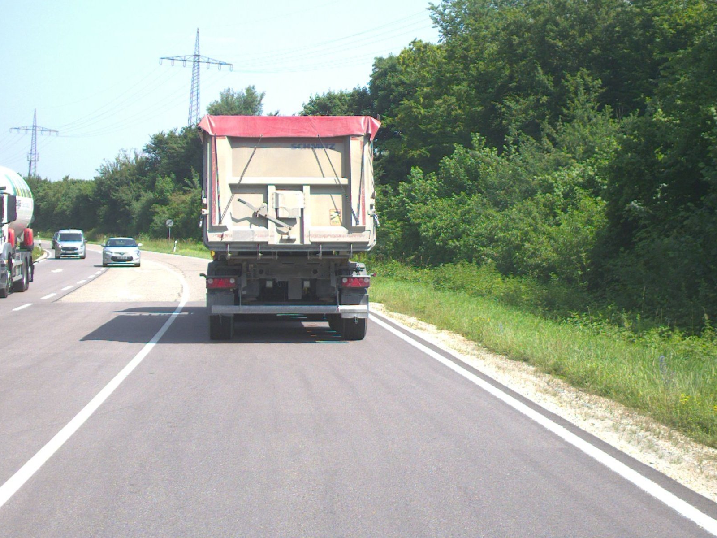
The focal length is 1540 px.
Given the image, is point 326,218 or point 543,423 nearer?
point 543,423

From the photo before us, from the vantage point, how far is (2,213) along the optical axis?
39750 millimetres

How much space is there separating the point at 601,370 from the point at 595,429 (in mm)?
4211

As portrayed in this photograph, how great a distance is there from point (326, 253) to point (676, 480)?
12.2 metres

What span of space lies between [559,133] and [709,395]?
158 ft

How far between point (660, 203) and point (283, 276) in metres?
14.6

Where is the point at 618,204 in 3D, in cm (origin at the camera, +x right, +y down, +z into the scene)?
(692, -170, 4096)

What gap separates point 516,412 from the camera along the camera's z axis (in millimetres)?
13837

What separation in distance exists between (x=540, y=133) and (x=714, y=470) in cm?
5191

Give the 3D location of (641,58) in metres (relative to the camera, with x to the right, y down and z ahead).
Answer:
(11.26, -8.30, 61.29)

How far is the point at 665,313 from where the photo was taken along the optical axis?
30.1 meters

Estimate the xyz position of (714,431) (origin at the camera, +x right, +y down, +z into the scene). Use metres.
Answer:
(2.94, 1.33, 12.71)

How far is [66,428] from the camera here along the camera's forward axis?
12.5 meters

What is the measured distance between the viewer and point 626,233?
37.8 metres

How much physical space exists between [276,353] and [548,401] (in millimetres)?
6092

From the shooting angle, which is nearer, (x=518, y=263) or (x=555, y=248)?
(x=555, y=248)

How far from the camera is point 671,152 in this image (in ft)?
113

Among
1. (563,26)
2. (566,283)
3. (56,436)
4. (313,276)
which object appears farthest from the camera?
(563,26)

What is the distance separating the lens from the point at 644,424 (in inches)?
538

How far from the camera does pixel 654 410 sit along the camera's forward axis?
49.4 feet

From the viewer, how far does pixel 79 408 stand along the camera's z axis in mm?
13879

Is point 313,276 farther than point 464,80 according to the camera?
No

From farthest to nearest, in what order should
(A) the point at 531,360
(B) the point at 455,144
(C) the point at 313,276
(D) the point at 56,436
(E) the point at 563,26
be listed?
(B) the point at 455,144
(E) the point at 563,26
(C) the point at 313,276
(A) the point at 531,360
(D) the point at 56,436
